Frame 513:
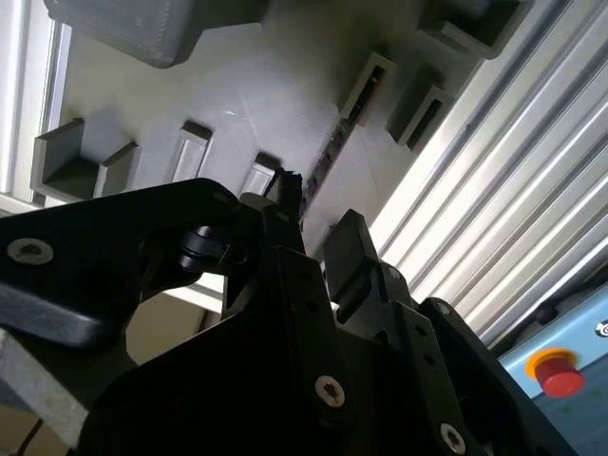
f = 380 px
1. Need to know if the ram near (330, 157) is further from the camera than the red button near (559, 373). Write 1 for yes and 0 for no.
0
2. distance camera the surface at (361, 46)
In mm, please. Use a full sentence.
The surface at (361, 46) appears at a camera distance of 205 mm.
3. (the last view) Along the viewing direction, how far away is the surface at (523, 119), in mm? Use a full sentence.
Measured from the camera, the surface at (523, 119) is 229 mm away.
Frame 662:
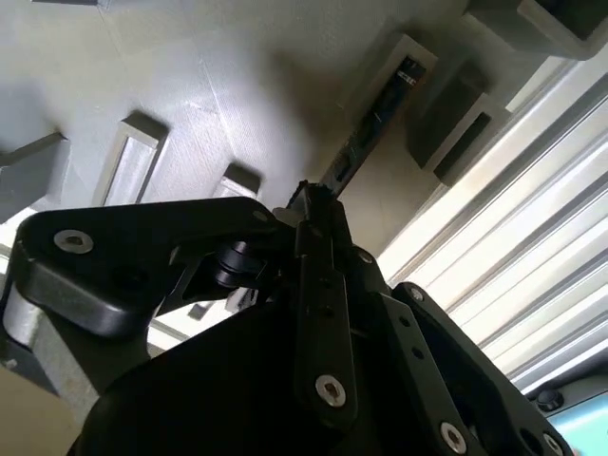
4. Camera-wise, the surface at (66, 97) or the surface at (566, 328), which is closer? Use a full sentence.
Between the surface at (66, 97) and the surface at (566, 328), the one that comes first in depth is the surface at (66, 97).
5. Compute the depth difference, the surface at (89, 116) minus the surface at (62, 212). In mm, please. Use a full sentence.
The difference in camera distance, the surface at (89, 116) minus the surface at (62, 212), is 87 mm.
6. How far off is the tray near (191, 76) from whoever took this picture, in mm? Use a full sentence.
Measured from the camera, the tray near (191, 76) is 155 mm away.
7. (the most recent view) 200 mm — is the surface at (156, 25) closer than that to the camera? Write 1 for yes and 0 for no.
1
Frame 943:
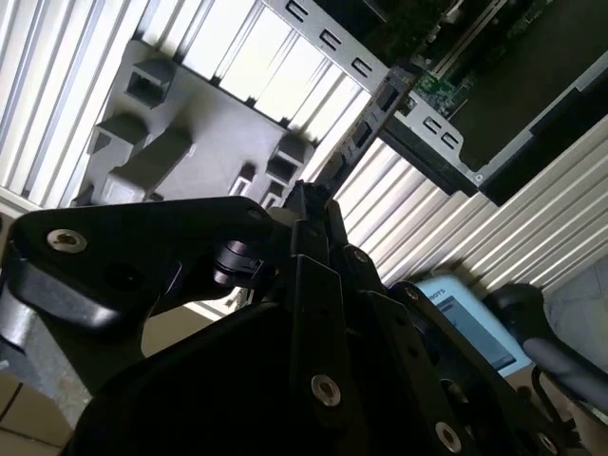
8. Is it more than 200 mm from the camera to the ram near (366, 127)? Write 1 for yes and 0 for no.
0
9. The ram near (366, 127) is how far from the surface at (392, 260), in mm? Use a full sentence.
A string stretched from the surface at (392, 260) to the ram near (366, 127) would measure 348 mm.
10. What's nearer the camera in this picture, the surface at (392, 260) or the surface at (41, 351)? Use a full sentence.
In the comparison between the surface at (392, 260) and the surface at (41, 351), the closer to the camera is the surface at (41, 351).
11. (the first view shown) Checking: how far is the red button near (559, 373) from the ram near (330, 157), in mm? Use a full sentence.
The straight-line distance between the red button near (559, 373) and the ram near (330, 157) is 230 mm.
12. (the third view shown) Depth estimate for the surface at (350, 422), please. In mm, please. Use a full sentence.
The distance from the camera to the surface at (350, 422) comes out to 61 mm.
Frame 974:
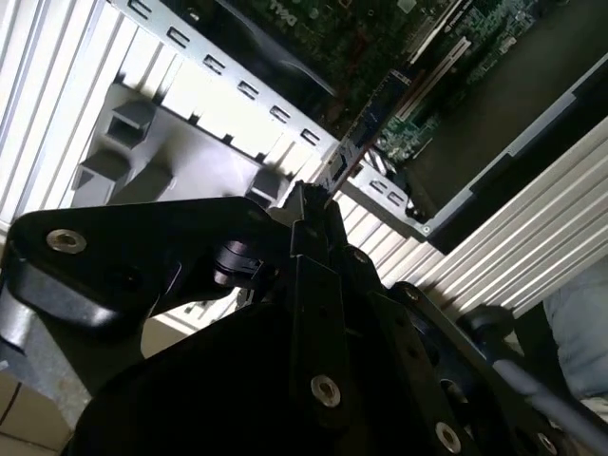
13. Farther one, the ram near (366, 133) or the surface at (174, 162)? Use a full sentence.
Between the ram near (366, 133) and the surface at (174, 162), the more distant from the lens is the surface at (174, 162).
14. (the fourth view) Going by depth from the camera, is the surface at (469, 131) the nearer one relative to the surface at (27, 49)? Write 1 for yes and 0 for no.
1
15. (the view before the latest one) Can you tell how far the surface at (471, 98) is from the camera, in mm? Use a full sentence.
Looking through the camera, the surface at (471, 98) is about 342 mm away.
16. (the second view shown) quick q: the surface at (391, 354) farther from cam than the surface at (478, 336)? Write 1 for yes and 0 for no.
0
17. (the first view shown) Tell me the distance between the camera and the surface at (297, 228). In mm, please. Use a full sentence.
The camera is separated from the surface at (297, 228) by 115 mm.
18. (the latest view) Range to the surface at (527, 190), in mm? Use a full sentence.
Measured from the camera, the surface at (527, 190) is 424 mm away.
